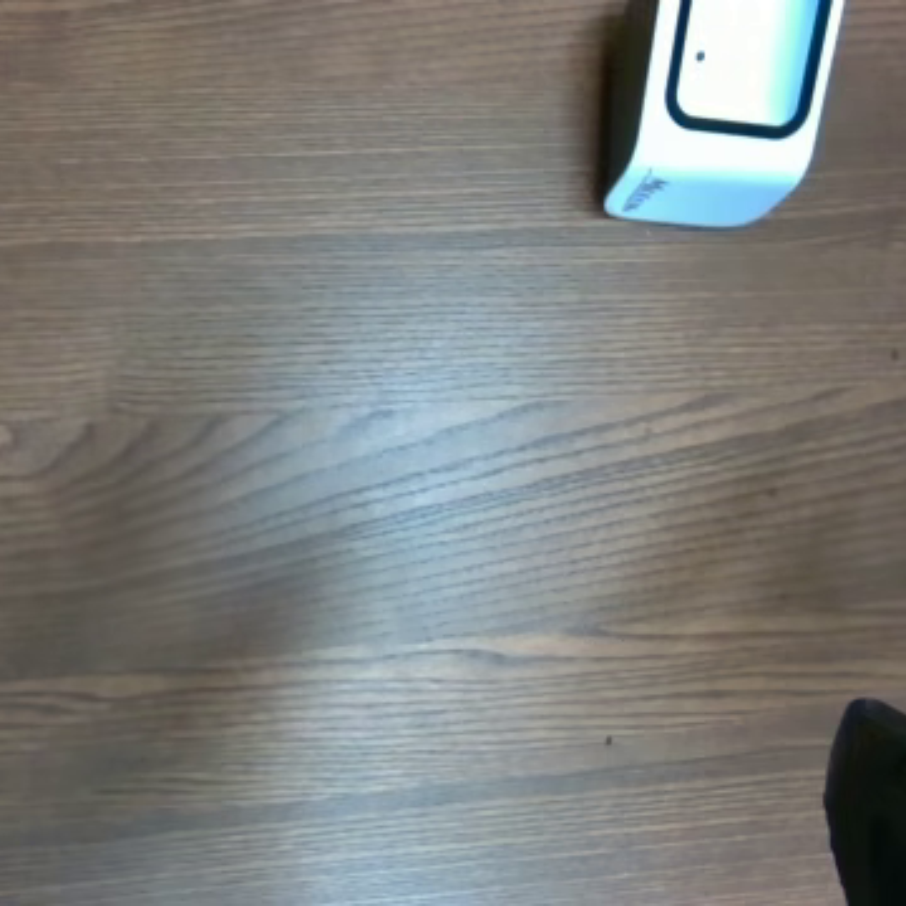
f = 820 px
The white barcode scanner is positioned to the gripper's right.
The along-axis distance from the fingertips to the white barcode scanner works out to 34.7 cm.
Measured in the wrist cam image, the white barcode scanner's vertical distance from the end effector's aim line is 6.9 cm up.
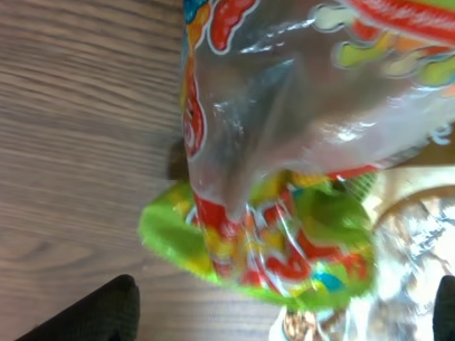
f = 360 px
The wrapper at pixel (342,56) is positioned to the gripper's right.
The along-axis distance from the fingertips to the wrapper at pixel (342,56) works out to 2.5 cm.
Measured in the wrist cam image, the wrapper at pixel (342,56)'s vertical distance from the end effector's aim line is 5.7 cm up.
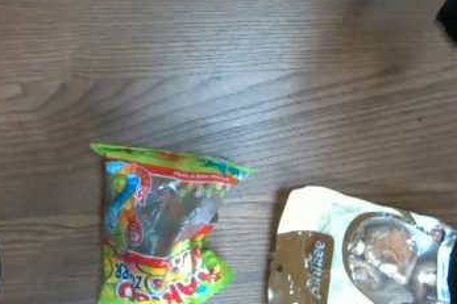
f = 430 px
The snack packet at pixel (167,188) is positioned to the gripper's left.
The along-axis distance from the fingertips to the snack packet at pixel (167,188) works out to 22.7 cm.
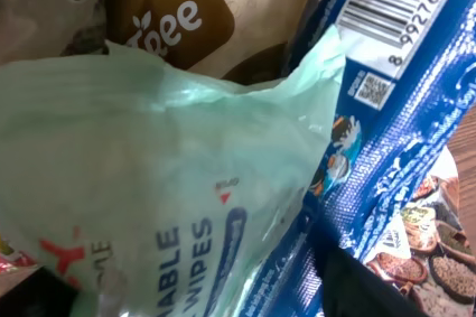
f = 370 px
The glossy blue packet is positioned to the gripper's right.
